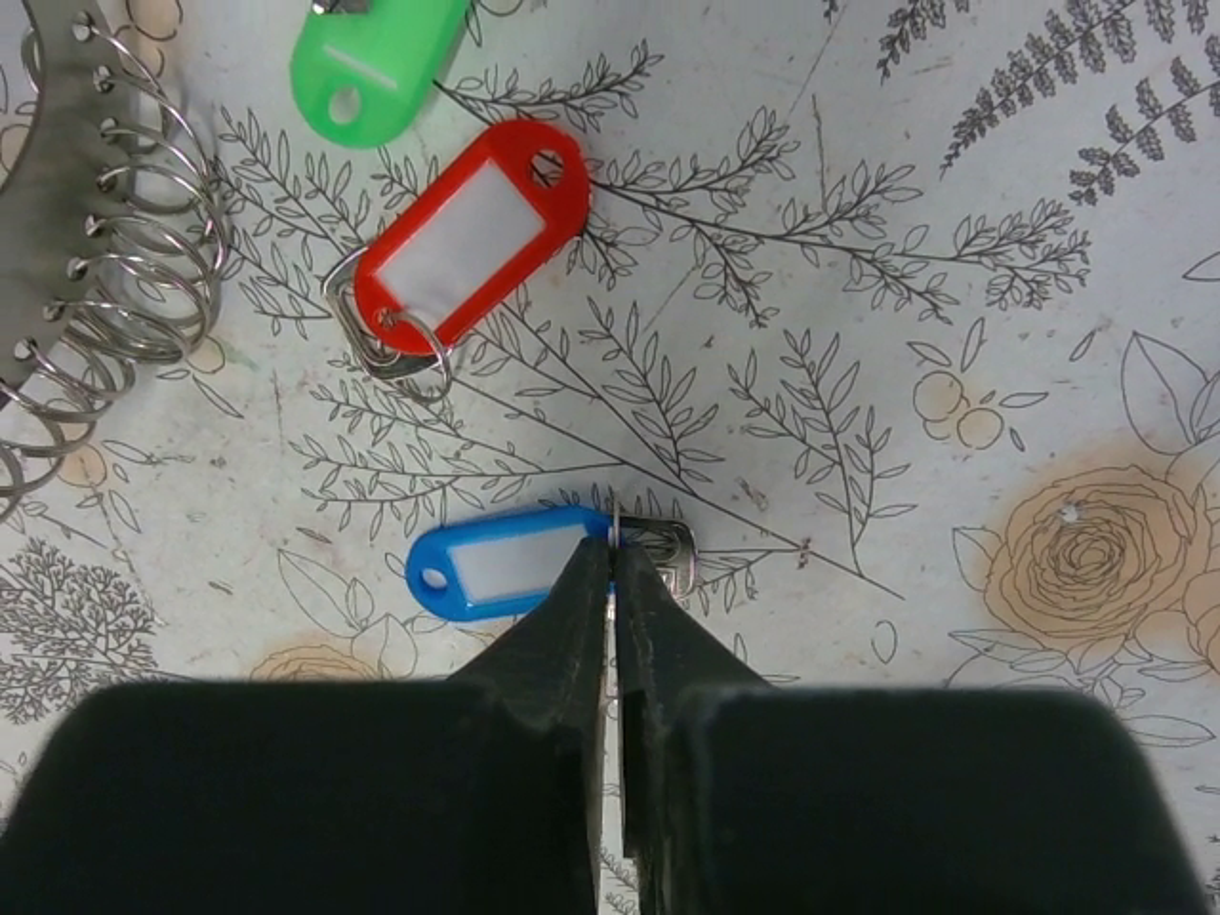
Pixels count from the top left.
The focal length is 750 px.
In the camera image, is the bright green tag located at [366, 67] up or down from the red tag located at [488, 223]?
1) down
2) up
2
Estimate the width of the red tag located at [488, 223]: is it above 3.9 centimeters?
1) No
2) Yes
1
